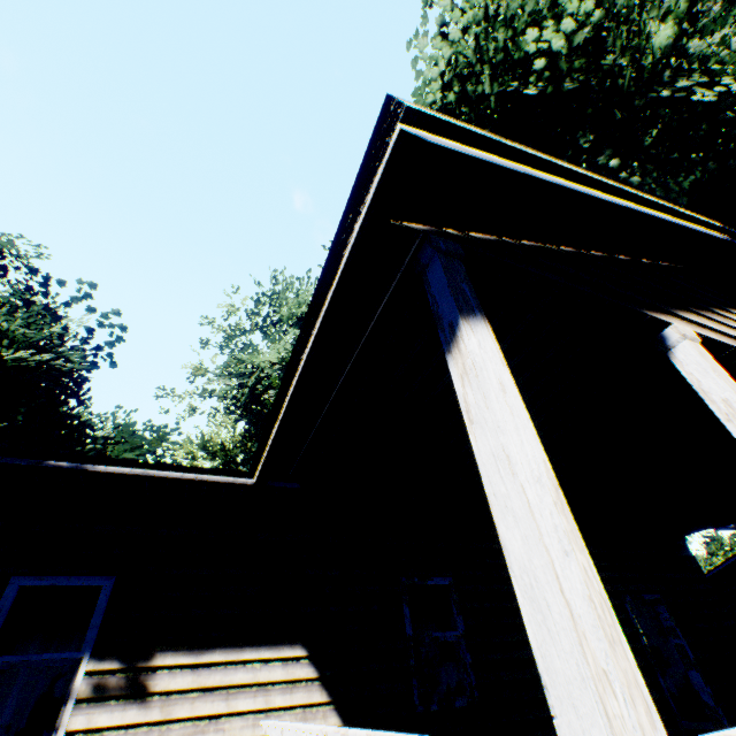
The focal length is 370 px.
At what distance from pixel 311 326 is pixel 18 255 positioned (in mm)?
42299

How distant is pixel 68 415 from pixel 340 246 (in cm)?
3560

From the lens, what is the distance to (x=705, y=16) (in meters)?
7.73

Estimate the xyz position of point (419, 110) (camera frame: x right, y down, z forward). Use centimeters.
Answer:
(26, -131, 187)

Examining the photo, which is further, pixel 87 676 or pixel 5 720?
pixel 5 720

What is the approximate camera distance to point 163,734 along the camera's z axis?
3.93 meters

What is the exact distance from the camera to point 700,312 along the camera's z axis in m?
3.97

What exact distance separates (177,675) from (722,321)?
24.2ft

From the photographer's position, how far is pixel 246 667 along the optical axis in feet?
14.9

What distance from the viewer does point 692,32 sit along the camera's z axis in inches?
315

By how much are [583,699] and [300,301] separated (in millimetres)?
21273

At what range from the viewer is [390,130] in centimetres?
191

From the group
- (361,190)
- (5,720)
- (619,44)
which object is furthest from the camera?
(5,720)

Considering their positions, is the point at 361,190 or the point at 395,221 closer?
the point at 361,190

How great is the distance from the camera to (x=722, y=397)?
9.38 feet

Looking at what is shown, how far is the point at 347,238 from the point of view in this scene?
2346mm

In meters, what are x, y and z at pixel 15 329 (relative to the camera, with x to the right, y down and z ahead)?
(-23.35, -2.55, 24.38)

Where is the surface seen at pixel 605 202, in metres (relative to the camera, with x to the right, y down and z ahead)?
(1.93, -1.34, 2.99)

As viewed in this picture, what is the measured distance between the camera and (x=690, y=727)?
27.1 feet

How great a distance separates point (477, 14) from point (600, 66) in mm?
2626

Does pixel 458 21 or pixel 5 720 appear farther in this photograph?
pixel 5 720

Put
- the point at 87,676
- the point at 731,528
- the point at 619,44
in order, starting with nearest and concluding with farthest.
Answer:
the point at 87,676, the point at 619,44, the point at 731,528

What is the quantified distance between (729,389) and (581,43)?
780 centimetres
